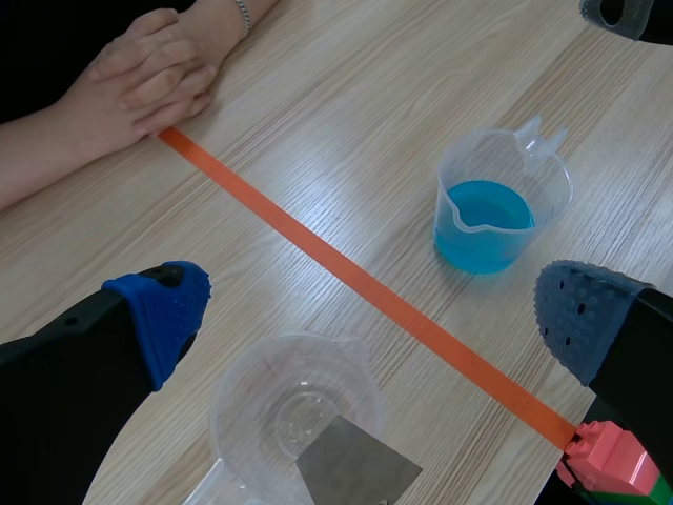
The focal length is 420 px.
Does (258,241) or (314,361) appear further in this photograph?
(258,241)

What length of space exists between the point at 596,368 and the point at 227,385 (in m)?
0.197

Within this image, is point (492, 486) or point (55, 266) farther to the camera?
point (55, 266)

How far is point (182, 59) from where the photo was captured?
41.3cm

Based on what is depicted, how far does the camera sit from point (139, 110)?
0.417 metres

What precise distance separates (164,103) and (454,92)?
31.0 cm

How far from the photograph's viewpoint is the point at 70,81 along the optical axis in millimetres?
469

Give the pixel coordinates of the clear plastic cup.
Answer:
[294, 416]

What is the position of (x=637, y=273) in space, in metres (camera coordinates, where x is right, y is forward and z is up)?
(0.253, 0.348, -0.011)

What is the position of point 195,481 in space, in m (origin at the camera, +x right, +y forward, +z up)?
(-0.102, 0.288, -0.155)

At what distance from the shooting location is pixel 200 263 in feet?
1.216

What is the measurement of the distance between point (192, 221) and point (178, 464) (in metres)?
0.209

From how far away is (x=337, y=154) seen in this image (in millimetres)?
422

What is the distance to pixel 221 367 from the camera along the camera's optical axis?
0.326m

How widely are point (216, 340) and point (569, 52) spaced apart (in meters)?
0.502

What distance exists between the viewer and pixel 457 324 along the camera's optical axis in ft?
1.091

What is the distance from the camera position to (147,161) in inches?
16.93

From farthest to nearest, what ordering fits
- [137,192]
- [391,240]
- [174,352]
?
[137,192] > [391,240] > [174,352]
